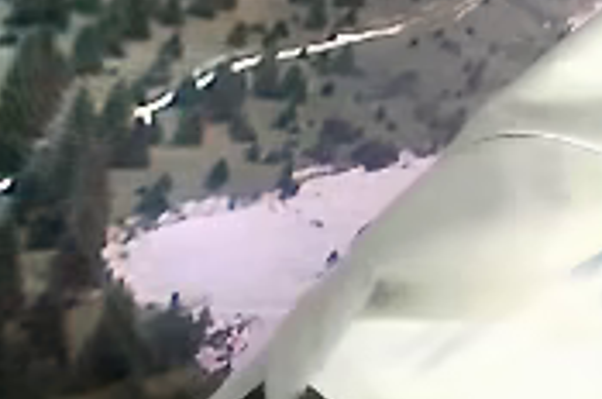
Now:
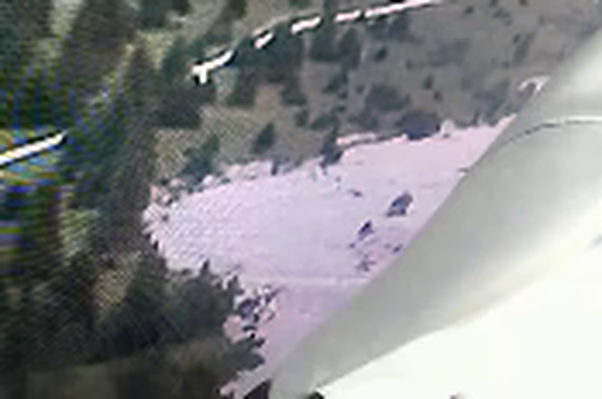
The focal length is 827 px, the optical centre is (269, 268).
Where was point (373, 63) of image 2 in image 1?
[320, 98]
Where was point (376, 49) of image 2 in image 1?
[322, 84]
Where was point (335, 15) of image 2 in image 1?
[276, 53]
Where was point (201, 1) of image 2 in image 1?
[135, 46]
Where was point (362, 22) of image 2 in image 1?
[305, 58]
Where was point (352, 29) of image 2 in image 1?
[295, 65]
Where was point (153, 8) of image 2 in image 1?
[87, 55]
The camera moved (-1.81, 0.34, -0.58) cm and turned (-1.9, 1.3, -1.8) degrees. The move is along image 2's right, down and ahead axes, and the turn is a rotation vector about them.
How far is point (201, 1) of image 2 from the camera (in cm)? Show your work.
Same point in image 1: (135, 46)
Lens distortion: small
Without the rotation = (135, 46) rotated by (1.9, -1.3, 1.8) degrees = (122, 11)
Disparity in x = 122 - 201 = -79 px
Pixels from centre = 122 - 269 = -147 px
Depth = (focal length * move right - pixels from centre * move ahead) / disparity = (827 * (-1.81) - (-147) * (-0.58)) / (-79) = (-1496.87 - 85.26) / (-79) = -1582.13 / (-79) = 20.0 cm
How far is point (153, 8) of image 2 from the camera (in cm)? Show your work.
Same point in image 1: (87, 55)
Lens distortion: small
Without the rotation = (87, 55) rotated by (1.9, -1.3, 1.8) degrees = (73, 18)
Disparity in x = 73 - 153 = -80 px
Pixels from centre = 73 - 269 = -196 px
Depth = (focal length * move right - pixels from centre * move ahead) / disparity = (827 * (-1.81) - (-196) * (-0.58)) / (-80) = (-1496.87 - 113.68) / (-80) = -1610.55 / (-80) = 20.1 cm
